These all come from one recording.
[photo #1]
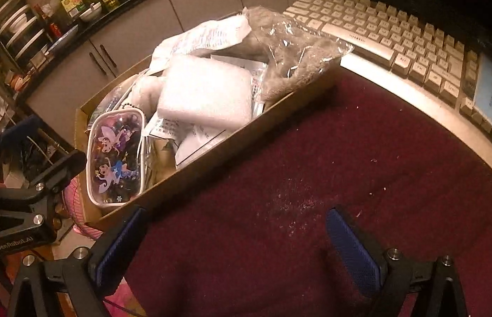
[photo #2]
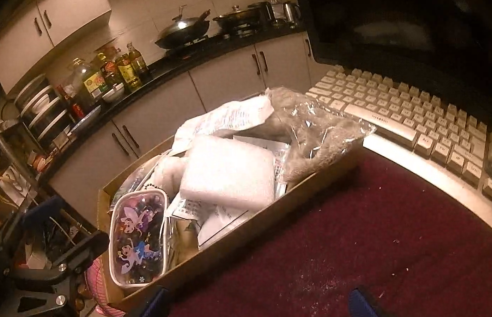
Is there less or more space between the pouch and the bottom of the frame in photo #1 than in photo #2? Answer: More
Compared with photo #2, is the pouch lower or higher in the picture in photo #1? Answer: Higher
